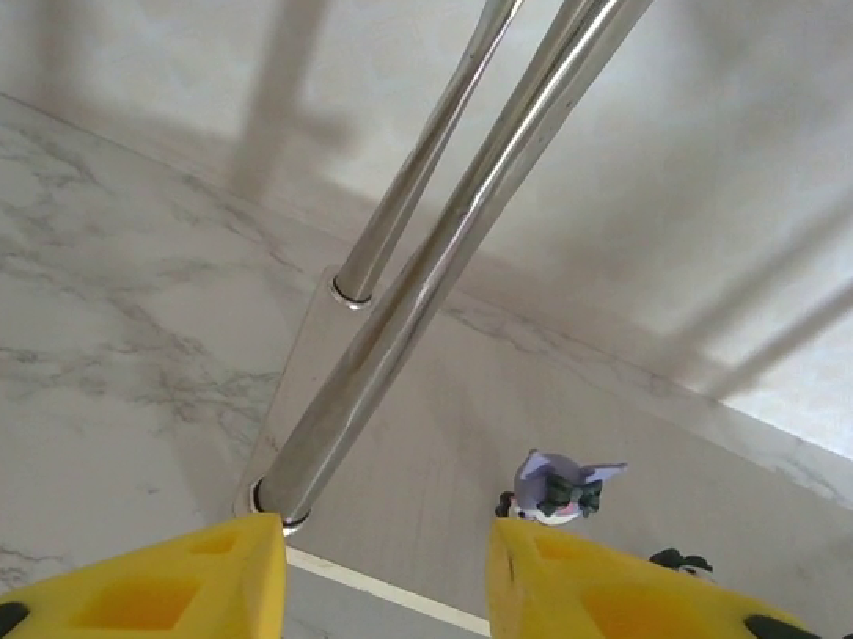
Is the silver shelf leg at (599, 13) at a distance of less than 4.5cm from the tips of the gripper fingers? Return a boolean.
false
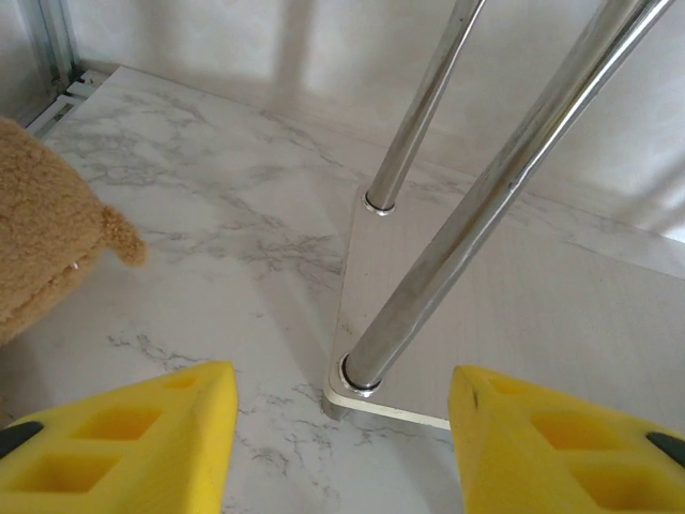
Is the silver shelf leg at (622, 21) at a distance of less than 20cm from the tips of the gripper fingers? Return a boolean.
true
